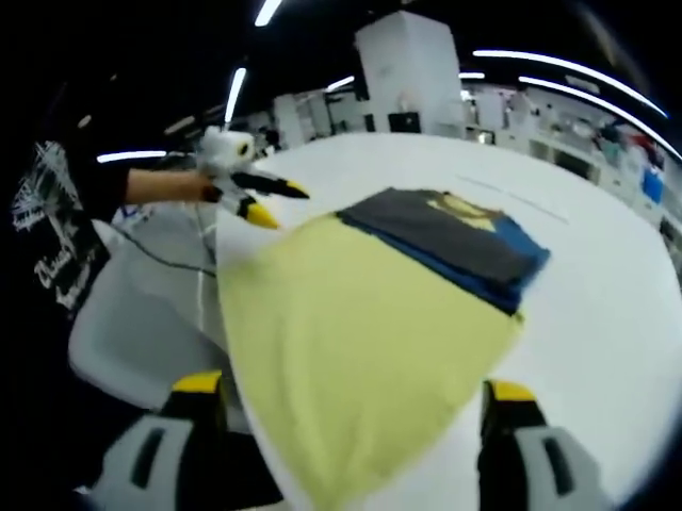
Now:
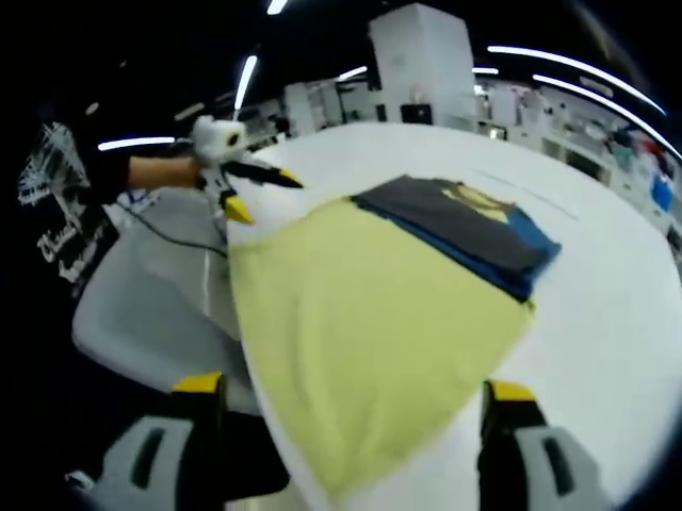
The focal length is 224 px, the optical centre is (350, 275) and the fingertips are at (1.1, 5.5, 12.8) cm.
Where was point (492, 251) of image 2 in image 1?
[478, 262]
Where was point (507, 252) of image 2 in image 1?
[494, 262]
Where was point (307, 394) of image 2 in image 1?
[293, 410]
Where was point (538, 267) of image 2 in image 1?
[526, 277]
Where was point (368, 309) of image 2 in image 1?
[352, 327]
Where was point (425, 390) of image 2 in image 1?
[410, 406]
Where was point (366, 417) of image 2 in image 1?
[351, 433]
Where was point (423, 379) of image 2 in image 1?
[408, 395]
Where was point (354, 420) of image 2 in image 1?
[340, 436]
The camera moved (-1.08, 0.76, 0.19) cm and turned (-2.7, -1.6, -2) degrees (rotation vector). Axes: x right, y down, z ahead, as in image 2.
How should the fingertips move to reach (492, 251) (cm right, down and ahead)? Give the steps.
Match in image 1: (478, 262)
Lens distortion: too large to triangulate
Depth by eye ≈ 22.9 cm
Right of the camera ≈ 17.1 cm
Down from the camera ≈ -2.9 cm
Offset = (right, down, depth) - fingertips = (17.1, -2.9, 22.9) - (1.1, 5.5, 12.8) = (16.0, -8.4, 10.1) cm
Would closing now pinch that exact spot? no
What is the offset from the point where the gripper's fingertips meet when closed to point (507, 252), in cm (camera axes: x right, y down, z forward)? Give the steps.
Match in image 1: (494, 262)
Lens distortion: too large to triangulate
Depth by eye ≈ 22.2 cm
Right of the camera ≈ 19.1 cm
Down from the camera ≈ -2.8 cm
Offset = (right, down, depth) - fingertips = (19.1, -2.8, 22.2) - (1.1, 5.5, 12.8) = (18.0, -8.3, 9.4) cm
Would closing now pinch that exact spot? no
